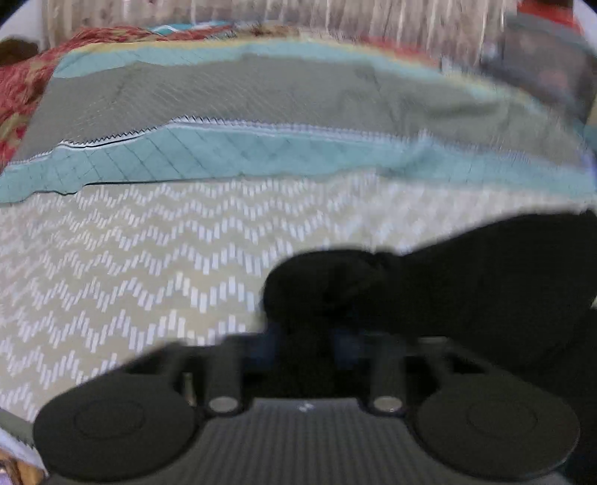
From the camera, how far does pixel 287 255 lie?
0.22 meters

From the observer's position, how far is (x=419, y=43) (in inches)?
35.34

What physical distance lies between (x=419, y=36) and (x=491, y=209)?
1101mm

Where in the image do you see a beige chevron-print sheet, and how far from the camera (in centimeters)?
(130, 261), 19.7 centimeters

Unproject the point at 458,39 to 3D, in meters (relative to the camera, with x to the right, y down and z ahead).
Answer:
(0.710, -1.003, 0.848)

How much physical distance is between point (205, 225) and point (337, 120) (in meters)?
0.24

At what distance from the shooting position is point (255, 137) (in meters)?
0.32

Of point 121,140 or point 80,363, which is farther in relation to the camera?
point 121,140

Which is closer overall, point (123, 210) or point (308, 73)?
point (123, 210)

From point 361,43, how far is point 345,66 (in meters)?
0.23

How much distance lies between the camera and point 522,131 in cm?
43.5

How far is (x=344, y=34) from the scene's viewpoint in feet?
2.03

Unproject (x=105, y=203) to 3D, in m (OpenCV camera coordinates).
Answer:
(-0.222, -0.057, 0.245)

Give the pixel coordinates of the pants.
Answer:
(320, 283)

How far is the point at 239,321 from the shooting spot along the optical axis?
0.569 feet

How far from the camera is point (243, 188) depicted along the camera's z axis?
0.28 metres

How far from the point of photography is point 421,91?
1.389 ft

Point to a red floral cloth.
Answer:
(18, 86)

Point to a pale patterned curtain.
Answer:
[317,14]

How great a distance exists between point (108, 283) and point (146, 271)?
0.115 feet
